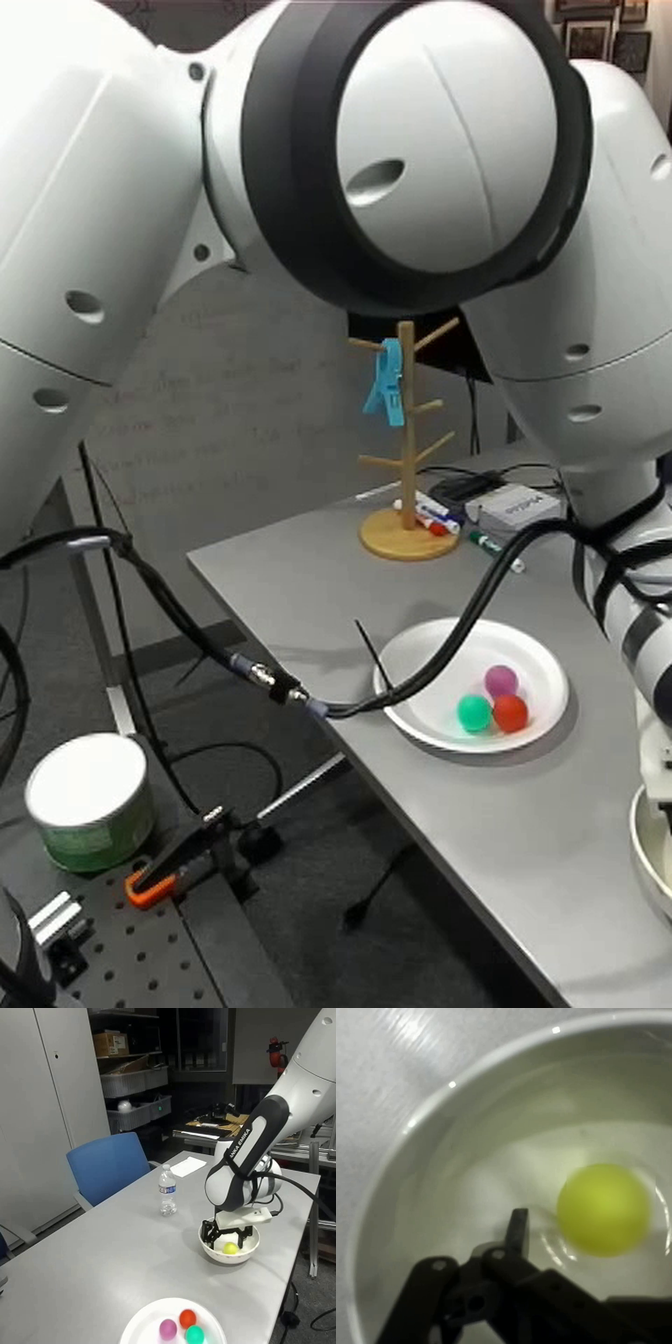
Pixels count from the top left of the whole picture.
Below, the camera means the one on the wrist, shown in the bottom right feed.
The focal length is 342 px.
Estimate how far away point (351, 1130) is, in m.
0.17
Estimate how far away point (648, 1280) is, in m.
0.17
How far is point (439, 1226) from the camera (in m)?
0.14
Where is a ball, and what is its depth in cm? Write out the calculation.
Location: (603, 1210)
Endpoints: (556, 1210), (650, 1210)
Size in pixels = 650 - 556 = 94 px
Physical size ≈ 4.2 cm
Distance = focal length × physical size / size in pixels = 342 × 4.2 / 94 = 15.3 cm
